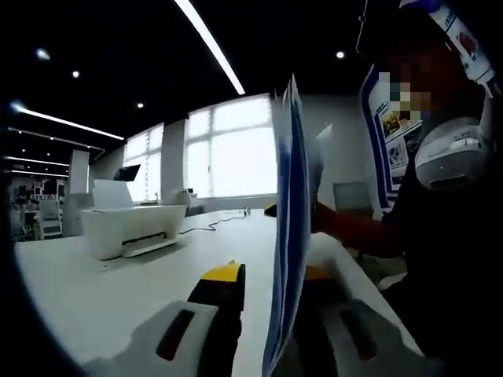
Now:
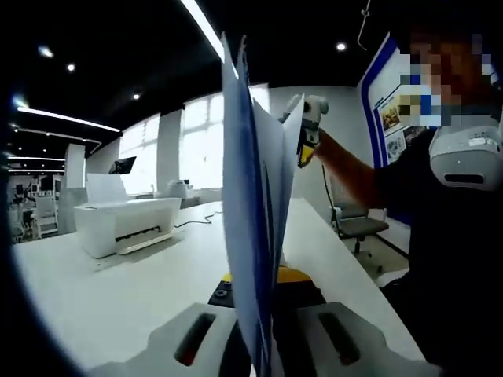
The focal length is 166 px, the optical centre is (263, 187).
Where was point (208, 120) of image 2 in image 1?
[211, 130]
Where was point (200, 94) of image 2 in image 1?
[204, 105]
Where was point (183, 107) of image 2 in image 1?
[187, 117]
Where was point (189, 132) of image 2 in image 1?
[192, 141]
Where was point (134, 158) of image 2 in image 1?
[139, 166]
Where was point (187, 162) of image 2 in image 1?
[191, 172]
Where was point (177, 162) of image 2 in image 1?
[181, 171]
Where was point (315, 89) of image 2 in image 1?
[317, 97]
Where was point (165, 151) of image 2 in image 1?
[169, 160]
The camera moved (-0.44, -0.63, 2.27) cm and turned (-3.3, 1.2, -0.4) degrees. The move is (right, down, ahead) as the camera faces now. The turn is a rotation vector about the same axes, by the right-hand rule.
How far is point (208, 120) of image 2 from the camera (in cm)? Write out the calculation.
In image 1: (211, 130)
Lens distortion: too large to triangulate
Depth ≈ 271.0 cm
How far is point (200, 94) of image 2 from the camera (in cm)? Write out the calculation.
In image 1: (204, 105)
Lens distortion: too large to triangulate
Depth ≈ 263.9 cm
